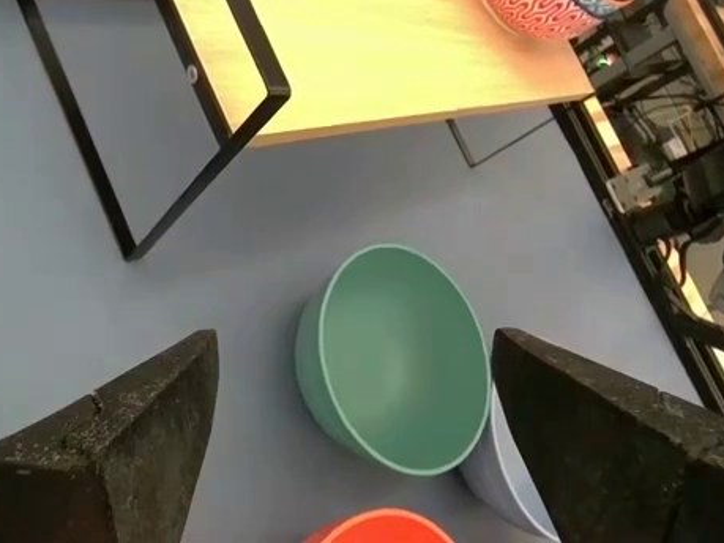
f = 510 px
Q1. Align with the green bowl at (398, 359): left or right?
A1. right

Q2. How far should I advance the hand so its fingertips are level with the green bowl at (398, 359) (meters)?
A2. 0.255 m

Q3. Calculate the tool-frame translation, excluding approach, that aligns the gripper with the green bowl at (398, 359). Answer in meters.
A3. right by 0.057 m, down by 0.151 m

